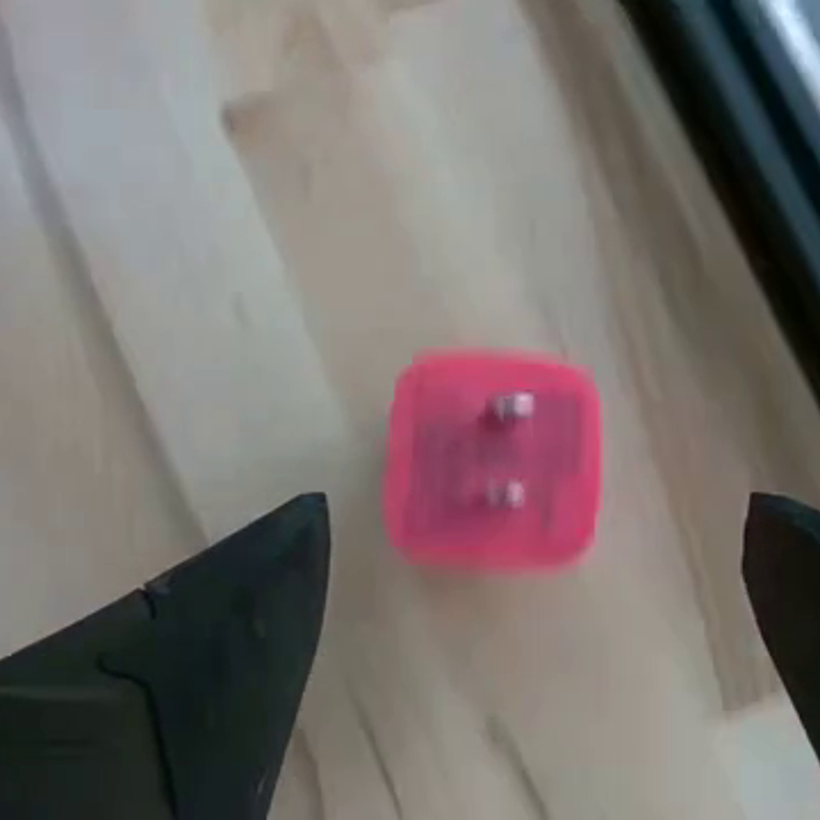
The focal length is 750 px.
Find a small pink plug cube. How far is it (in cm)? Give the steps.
Position in the image: (493, 474)
Opposite edges: (487, 567), (501, 354)
Size in the image = √((501 − 487)² + (567 − 354)²) = 213 px
Physical size ≈ 3.4 cm
Depth = focal length × physical size ÷ size in the image = 750 × 3.4 ÷ 213 = 12.0 cm
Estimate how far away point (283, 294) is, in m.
0.158
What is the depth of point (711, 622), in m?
0.154
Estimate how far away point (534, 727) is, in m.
0.148
